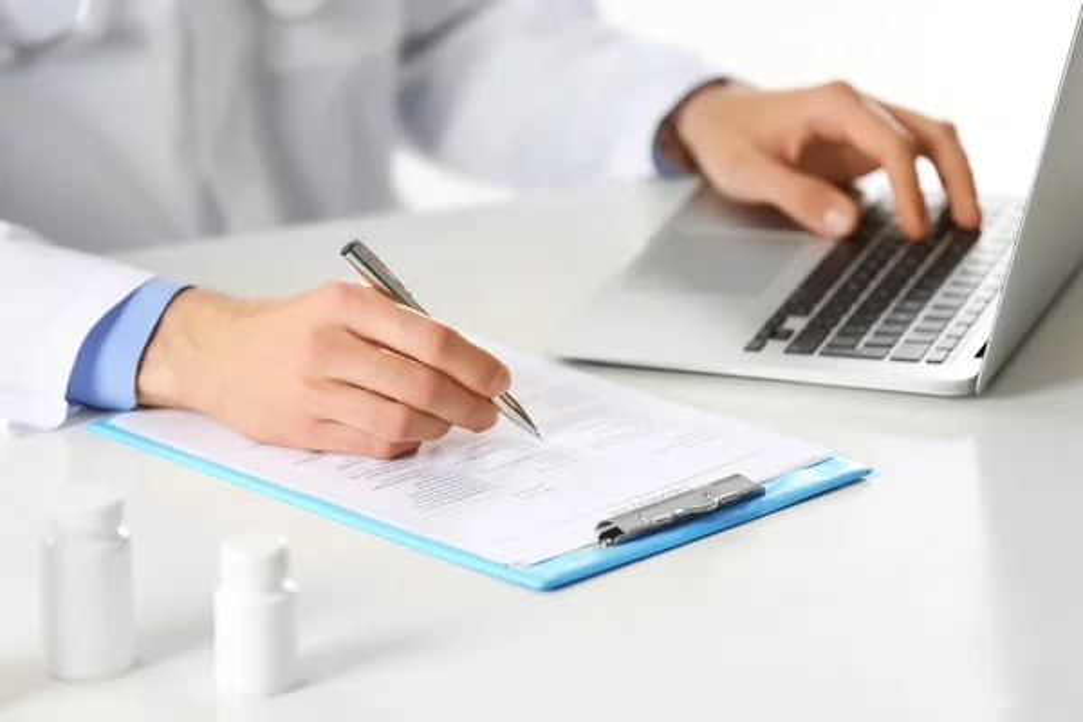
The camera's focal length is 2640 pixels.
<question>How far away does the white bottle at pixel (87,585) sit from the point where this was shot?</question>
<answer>1.09 m</answer>
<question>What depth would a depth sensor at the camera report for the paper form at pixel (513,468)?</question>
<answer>1.30 m</answer>
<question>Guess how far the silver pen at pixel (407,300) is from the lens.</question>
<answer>1.33 m</answer>
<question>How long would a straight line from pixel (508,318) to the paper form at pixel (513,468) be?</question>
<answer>0.27 m</answer>
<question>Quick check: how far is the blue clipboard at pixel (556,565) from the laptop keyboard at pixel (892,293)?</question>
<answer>0.42 m</answer>
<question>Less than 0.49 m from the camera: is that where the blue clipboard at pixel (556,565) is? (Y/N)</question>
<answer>N</answer>
